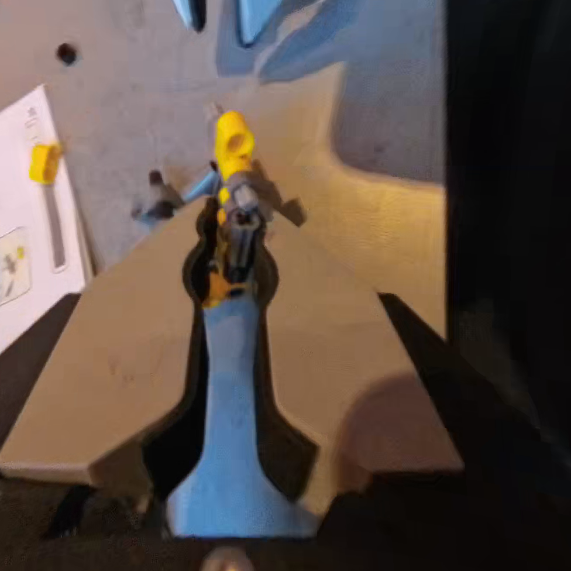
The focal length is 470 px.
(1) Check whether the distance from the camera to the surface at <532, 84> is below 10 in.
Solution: Yep
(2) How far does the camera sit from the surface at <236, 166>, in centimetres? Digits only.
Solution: 11.5
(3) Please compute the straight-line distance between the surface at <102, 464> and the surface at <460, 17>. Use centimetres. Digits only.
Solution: 15.5
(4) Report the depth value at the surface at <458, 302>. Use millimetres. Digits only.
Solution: 159
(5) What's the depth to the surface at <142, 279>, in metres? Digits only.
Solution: 0.096
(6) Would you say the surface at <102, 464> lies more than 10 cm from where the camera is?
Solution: Nope
